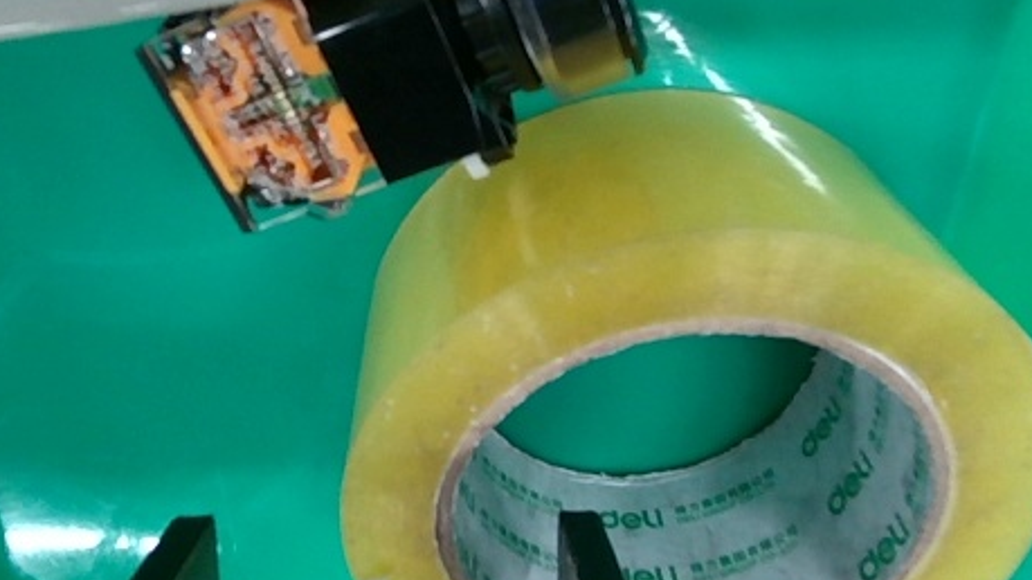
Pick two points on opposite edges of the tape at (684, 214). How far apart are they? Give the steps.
Real span ≈ 9.5 cm
Edge pixels: (352, 437), (1031, 343)
Span in pixels = √((1031 - 352)² + (437 - 343)²) = 685 px
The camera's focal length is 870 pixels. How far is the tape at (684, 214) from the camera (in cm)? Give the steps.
Distance from the camera = focal length · real span / span in pixels = 870 · 9.5 / 685 = 12.1 cm
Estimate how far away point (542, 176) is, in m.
0.133
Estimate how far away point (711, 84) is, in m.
0.151
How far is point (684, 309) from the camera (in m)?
0.116
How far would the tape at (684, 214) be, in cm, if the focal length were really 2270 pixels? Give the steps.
Distance from the camera = focal length · real span / span in pixels = 2270 · 9.5 / 685 = 31.5 cm
